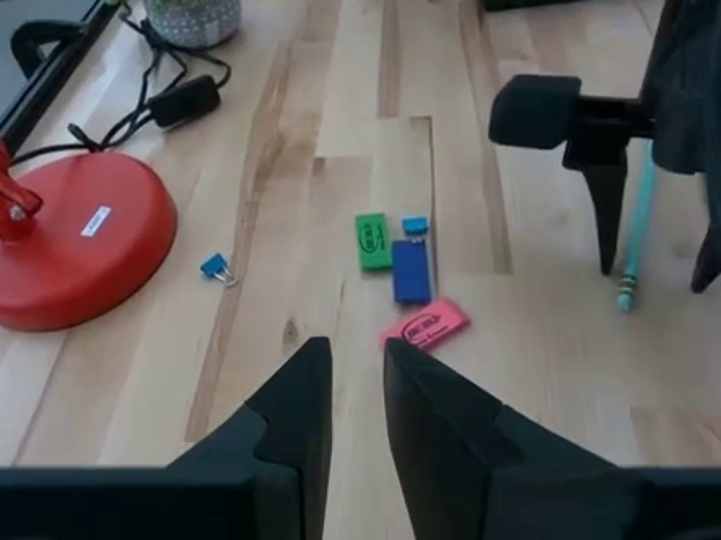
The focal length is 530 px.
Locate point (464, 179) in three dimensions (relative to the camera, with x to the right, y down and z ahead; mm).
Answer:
(70, -62, 369)

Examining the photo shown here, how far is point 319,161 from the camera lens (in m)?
0.393

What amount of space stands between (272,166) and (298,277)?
0.363 ft

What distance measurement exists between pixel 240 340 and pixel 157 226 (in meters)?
0.102

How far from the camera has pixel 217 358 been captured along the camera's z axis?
294 mm

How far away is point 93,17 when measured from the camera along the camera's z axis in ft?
1.773

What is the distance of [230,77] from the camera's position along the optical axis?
0.477 metres

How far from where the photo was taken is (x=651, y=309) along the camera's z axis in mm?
297

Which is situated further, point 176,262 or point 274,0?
point 274,0

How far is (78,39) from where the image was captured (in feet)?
1.703

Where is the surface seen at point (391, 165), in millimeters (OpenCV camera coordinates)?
(21, -76, 385)

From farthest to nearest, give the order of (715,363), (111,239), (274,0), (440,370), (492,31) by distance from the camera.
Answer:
(274,0)
(492,31)
(111,239)
(715,363)
(440,370)

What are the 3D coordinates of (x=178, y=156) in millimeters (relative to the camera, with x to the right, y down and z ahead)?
(-147, -91, 411)

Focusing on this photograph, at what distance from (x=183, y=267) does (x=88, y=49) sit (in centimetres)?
34.4

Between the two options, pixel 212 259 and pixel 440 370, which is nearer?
pixel 440 370

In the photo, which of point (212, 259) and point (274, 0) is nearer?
point (212, 259)

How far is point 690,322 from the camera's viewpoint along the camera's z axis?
0.290 metres

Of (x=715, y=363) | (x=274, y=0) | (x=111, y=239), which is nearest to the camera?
(x=715, y=363)

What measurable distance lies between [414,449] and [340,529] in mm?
175

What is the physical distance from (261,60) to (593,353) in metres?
0.383

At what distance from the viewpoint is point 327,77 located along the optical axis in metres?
0.462

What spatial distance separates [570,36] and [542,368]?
326 mm

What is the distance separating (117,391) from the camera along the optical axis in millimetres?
285
